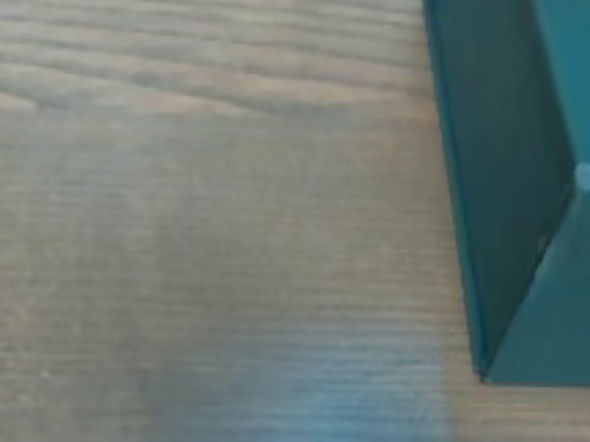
Say the depth of the spot at (x=174, y=284). Measure in inches. Answer: 10.2 inches.
Say the depth of the spot at (x=418, y=124). Measure in inches. Answer: 12.4 inches.
Say the depth of the spot at (x=415, y=437). Measure in inches. Answer: 9.1 inches.
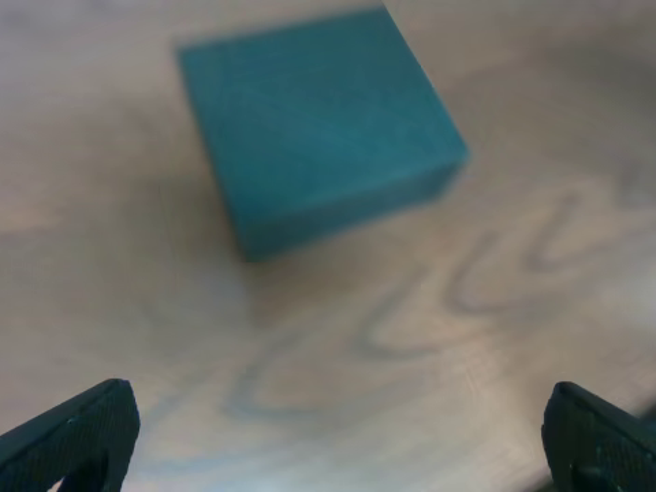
Say the depth of the spot at (x=174, y=175). Measure in inches. Answer: 16.7 inches.
Say the depth of the spot at (x=343, y=297). Measure in inches. Answer: 15.6 inches.
Say the depth of the spot at (x=603, y=468). Measure in inches. Answer: 2.9 inches.
